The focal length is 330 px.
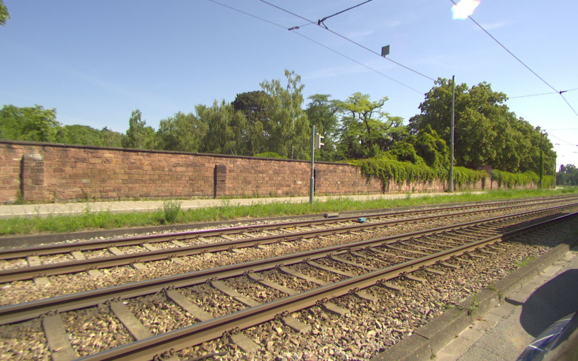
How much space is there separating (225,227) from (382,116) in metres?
41.5

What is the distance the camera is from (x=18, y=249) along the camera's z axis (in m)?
5.49

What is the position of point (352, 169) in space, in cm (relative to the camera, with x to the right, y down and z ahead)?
(431, -75, 2298)

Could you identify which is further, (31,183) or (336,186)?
(336,186)

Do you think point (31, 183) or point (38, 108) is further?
point (38, 108)

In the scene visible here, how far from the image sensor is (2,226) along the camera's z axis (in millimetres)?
6283

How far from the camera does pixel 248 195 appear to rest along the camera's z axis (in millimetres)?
17017

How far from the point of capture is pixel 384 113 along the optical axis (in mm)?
46144

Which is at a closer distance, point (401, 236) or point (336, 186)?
point (401, 236)

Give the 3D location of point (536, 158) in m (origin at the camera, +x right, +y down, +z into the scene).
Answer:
(58.17, -4.96, 81.01)

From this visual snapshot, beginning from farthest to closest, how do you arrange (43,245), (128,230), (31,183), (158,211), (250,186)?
1. (250,186)
2. (31,183)
3. (158,211)
4. (128,230)
5. (43,245)

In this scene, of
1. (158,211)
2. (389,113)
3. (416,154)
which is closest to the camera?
(158,211)

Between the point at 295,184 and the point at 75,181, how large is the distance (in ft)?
36.5

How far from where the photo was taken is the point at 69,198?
38.3 feet

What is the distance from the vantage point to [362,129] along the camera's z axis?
48.9 metres

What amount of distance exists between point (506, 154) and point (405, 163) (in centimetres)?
5003

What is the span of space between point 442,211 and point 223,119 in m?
37.4

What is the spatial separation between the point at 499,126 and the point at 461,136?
17.3ft

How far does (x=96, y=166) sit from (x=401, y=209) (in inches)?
519

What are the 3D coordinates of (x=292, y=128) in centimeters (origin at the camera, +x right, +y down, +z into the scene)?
(44, -644, 4299)

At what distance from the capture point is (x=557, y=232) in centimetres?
1011

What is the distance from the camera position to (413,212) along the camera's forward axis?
14.9 m

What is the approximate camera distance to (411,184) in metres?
29.0
